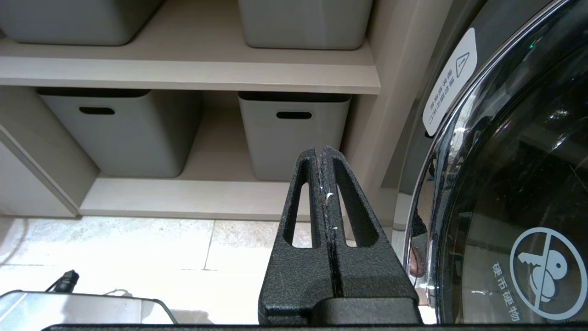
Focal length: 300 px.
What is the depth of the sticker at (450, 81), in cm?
27.6
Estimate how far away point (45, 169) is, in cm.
68.1
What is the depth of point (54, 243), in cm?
77.3
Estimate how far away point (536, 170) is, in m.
0.19
